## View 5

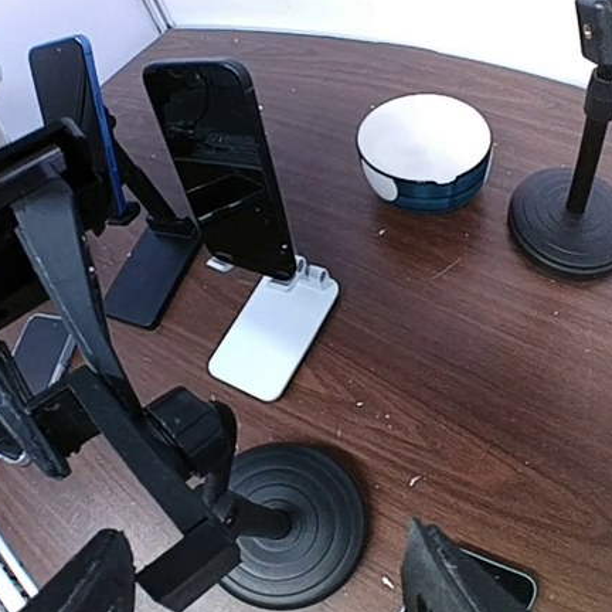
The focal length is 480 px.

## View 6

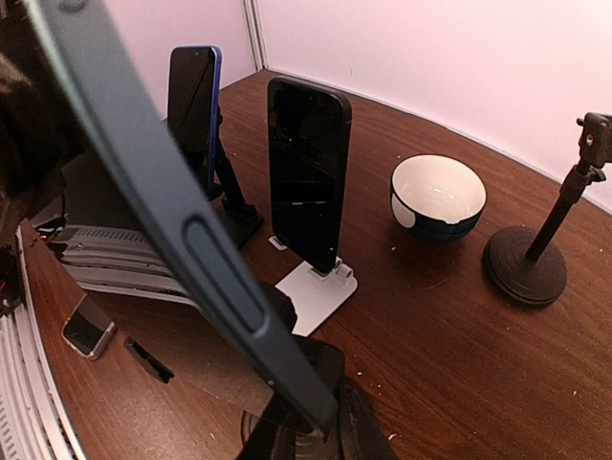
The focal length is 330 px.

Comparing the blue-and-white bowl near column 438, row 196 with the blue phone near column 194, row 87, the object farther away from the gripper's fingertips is the blue-and-white bowl.
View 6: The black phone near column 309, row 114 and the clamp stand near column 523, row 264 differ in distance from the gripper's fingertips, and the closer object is the black phone.
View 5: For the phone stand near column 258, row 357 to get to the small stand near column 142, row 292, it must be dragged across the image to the left.
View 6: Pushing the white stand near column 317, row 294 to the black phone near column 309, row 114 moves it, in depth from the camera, closer
